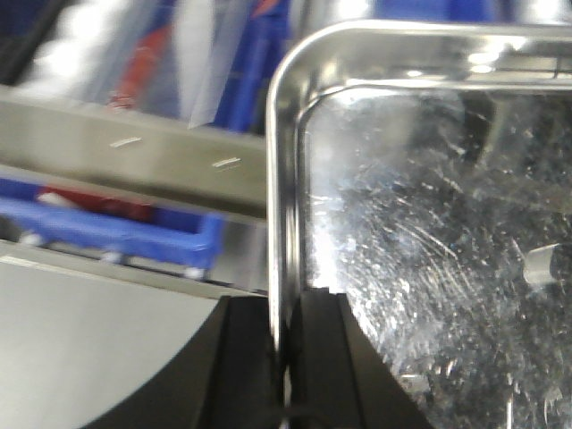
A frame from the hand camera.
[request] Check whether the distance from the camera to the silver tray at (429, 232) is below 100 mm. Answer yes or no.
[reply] no
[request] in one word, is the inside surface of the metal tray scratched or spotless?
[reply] scratched
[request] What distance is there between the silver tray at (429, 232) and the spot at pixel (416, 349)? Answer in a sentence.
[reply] As the crow flies, the silver tray at (429, 232) to the spot at pixel (416, 349) is 36 mm.
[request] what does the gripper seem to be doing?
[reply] gripping a metal tray's rim
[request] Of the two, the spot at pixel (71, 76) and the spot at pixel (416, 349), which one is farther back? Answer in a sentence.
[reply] Of the spot at pixel (71, 76) and the spot at pixel (416, 349), the camera is farther from the spot at pixel (71, 76).
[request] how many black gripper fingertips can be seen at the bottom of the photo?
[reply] two
